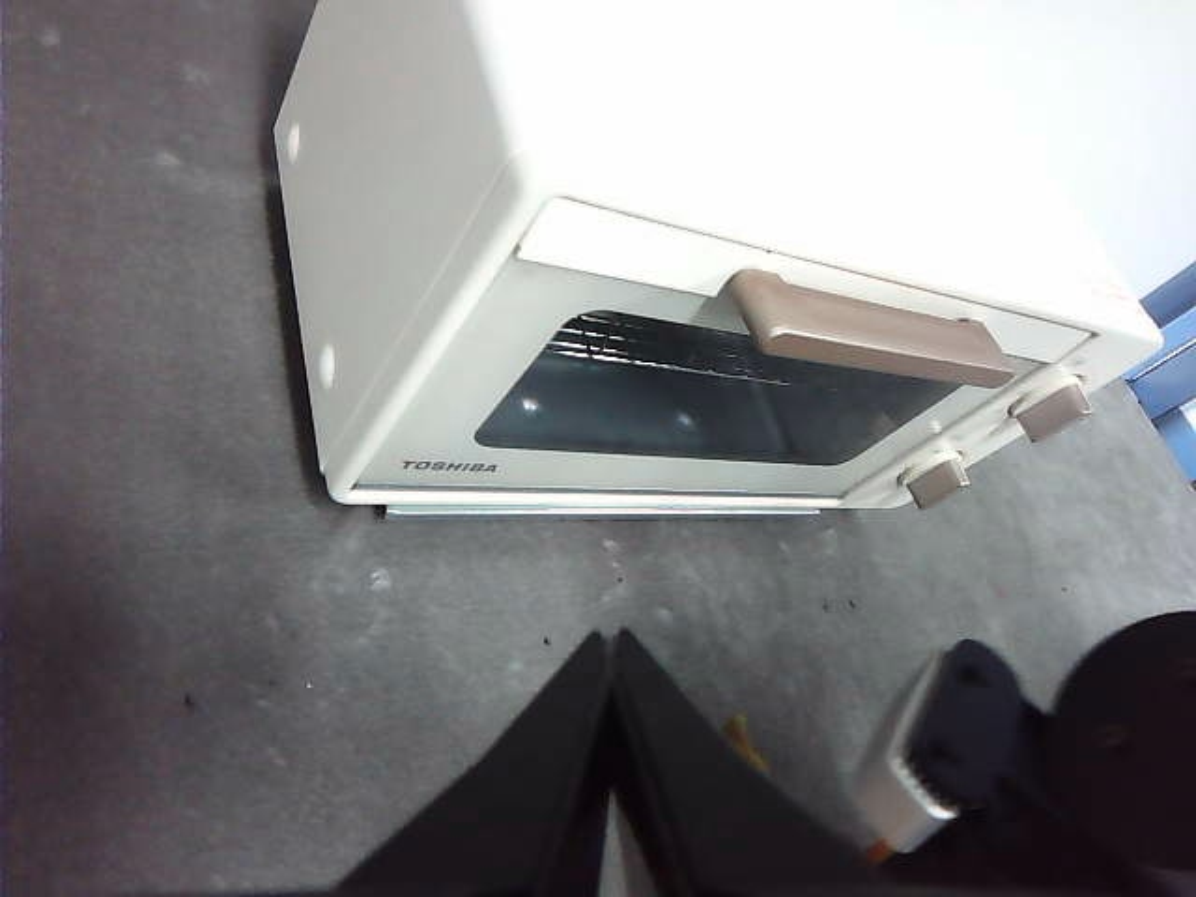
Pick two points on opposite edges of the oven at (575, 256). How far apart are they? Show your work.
True size ~ 37.4 cm
Edges: (290, 256), (1099, 256)
Size in the image = 1099 - 290 = 809 px
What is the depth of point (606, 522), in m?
0.442
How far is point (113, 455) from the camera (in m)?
0.324
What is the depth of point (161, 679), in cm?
29.3
